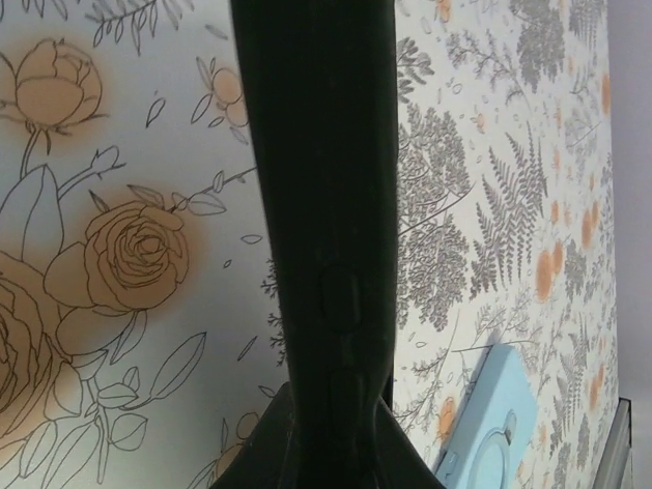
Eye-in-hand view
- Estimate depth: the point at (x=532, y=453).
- approximately 0.343 m
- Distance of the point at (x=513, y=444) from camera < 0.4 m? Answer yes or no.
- yes
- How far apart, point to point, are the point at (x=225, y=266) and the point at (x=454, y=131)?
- approximately 0.154 m
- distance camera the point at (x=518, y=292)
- approximately 0.308 m
